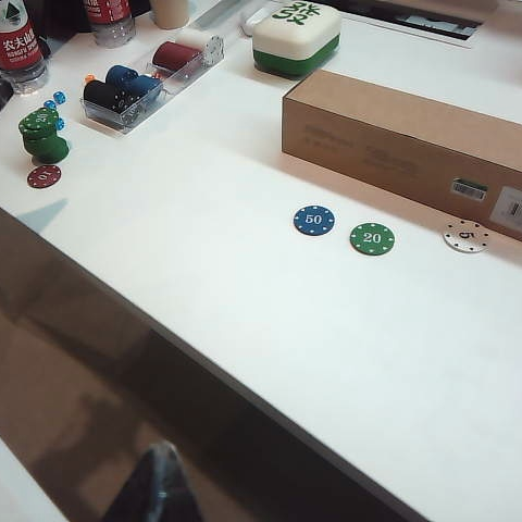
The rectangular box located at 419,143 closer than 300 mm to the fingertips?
No
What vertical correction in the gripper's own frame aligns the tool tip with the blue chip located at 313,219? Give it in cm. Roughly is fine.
13 down
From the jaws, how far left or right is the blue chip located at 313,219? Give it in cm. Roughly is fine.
10 to the right
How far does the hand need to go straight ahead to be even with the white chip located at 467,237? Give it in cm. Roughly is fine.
33
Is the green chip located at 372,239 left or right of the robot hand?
right
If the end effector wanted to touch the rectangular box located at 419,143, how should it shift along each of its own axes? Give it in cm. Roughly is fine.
19 to the right, then 6 down, then 37 forward
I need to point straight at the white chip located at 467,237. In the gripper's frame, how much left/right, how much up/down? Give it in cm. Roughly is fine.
23 to the right, then 13 down
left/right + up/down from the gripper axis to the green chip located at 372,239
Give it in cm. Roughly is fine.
15 to the right, then 14 down
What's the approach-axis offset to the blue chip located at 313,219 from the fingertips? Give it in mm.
367
